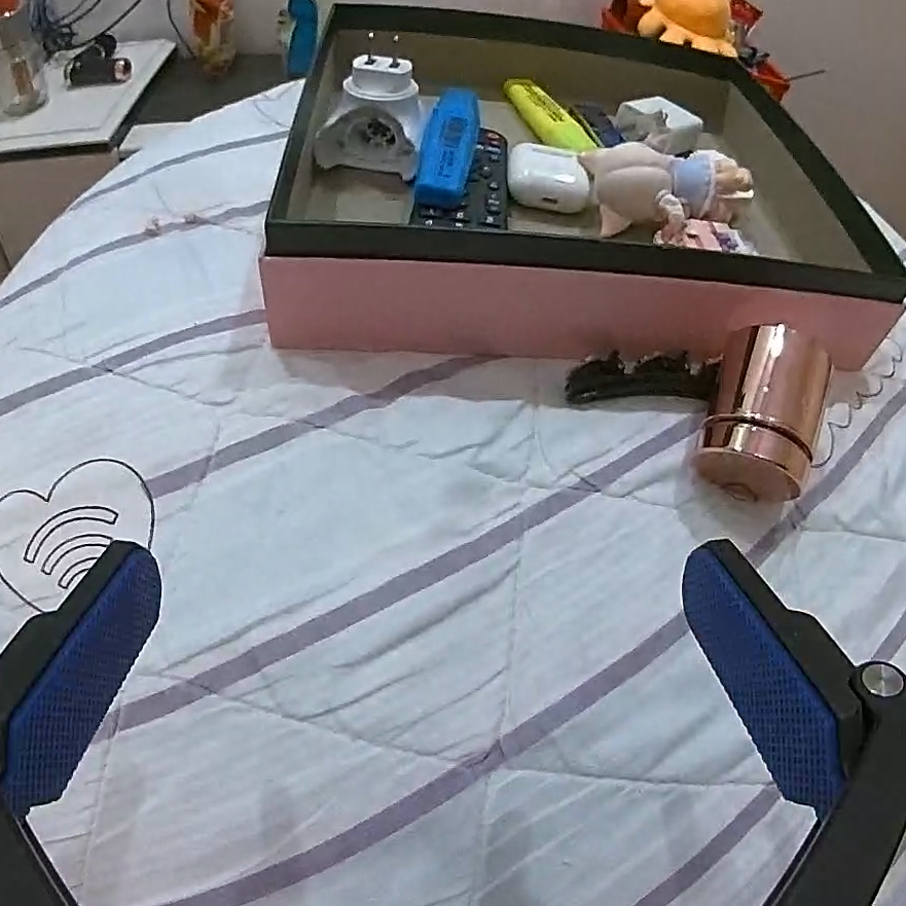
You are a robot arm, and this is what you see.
[request] what is distance between the white plug adapter seen at (x=375, y=119) and the pink box seen at (x=535, y=315)
(1) 13.4 cm
(2) 28.7 cm
[reply] 1
[request] what is distance between the white earbud case seen at (x=547, y=179) and the blue bar seen at (x=447, y=150)
(1) 9.9 cm
(2) 5.2 cm
[reply] 2
[request] what is distance between the rose-gold tin seen at (x=761, y=412) and the doll seen at (x=658, y=186)
(1) 19.6 cm
(2) 8.4 cm
(3) 12.8 cm
[reply] 3
[request] what is distance between the yellow highlighter seen at (x=545, y=109) and the black hair clip seen at (x=638, y=376)
(1) 54.1 cm
(2) 32.4 cm
(3) 19.3 cm
(4) 90.6 cm
[reply] 3
[request] How far into the scene is the white earbud case seen at (x=547, y=179), counting from the camera?
(1) 29.6 cm
(2) 18.5 cm
[reply] 1
[request] Camera distance of the doll seen at (x=658, y=186)?
(1) 6.2 cm
(2) 27.5 cm
(3) 13.0 cm
[reply] 2
